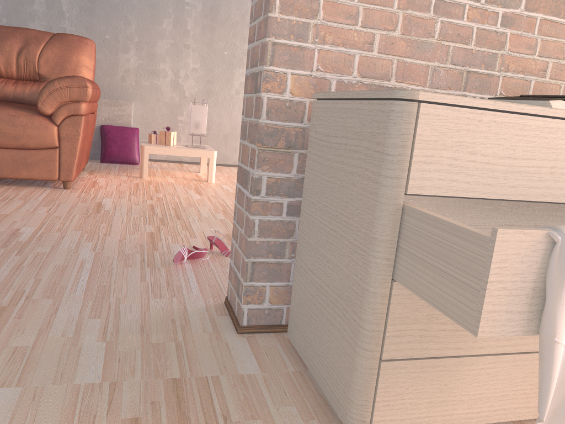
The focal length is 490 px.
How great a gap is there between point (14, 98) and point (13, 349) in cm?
263

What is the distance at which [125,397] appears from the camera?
3.06 feet

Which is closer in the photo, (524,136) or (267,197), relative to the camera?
(524,136)

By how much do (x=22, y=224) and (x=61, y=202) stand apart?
497mm

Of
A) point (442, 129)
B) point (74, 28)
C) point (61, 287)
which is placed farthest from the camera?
point (74, 28)

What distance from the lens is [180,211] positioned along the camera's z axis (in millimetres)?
2604

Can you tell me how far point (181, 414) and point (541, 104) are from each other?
0.90m

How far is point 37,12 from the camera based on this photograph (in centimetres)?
412

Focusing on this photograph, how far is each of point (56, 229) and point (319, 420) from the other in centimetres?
152

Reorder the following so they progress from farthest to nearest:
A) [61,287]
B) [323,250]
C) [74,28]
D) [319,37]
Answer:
1. [74,28]
2. [61,287]
3. [319,37]
4. [323,250]

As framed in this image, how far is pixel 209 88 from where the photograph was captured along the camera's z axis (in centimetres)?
464

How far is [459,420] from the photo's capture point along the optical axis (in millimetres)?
912

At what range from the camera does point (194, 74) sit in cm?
458

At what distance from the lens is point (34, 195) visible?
262 centimetres

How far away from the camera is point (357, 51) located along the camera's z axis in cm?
118

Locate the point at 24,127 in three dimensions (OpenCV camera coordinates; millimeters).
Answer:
(-1423, -467, 2698)

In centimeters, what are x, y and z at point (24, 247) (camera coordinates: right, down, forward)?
(-92, 13, 175)

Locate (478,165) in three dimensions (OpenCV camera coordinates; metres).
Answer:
(0.32, -0.08, 0.80)

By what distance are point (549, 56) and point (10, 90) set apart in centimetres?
312

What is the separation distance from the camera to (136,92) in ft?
14.7

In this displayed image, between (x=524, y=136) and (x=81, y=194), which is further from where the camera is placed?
(x=81, y=194)

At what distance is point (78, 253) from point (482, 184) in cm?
142

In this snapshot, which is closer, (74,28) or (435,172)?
(435,172)
